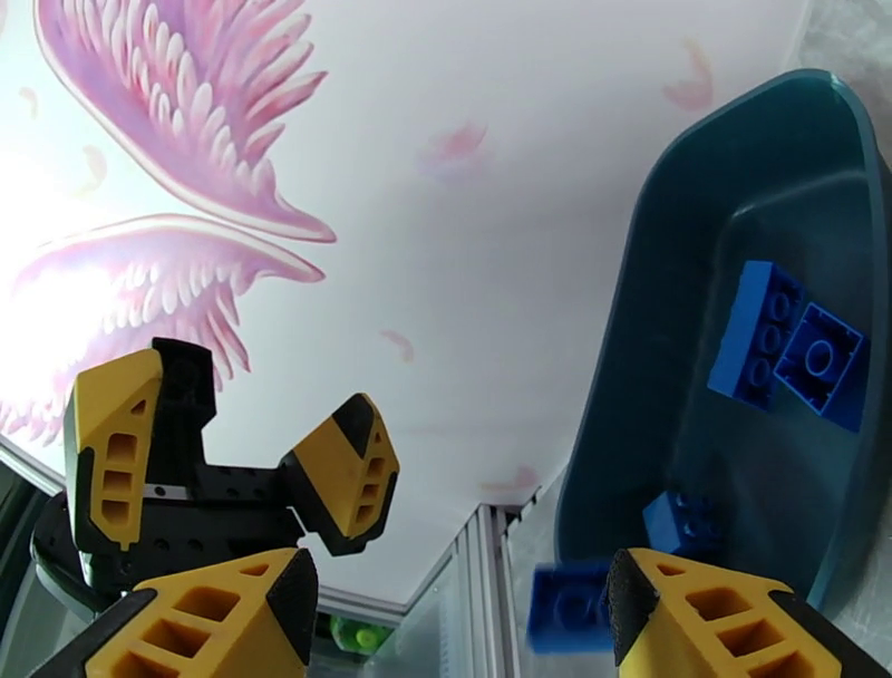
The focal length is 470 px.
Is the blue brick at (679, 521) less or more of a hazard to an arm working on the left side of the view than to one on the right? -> less
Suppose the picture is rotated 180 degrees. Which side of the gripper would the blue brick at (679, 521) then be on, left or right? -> left
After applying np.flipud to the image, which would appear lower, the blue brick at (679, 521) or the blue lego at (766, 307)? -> the blue lego
